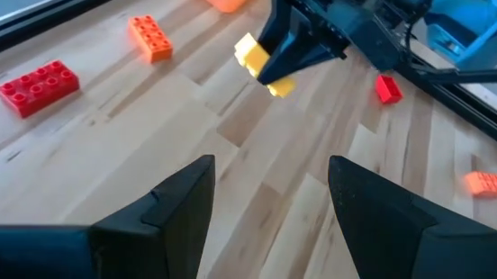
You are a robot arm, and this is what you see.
When the red block at column 27, row 94 is dragged toward the photo's centre, which side of it leads, left or right?
(1) left
(2) right
(2)
Sweeping the red block at column 27, row 94 away from the yellow block at column 251, row 55 means moving it which way in the image, left or right?
(1) right
(2) left
(2)
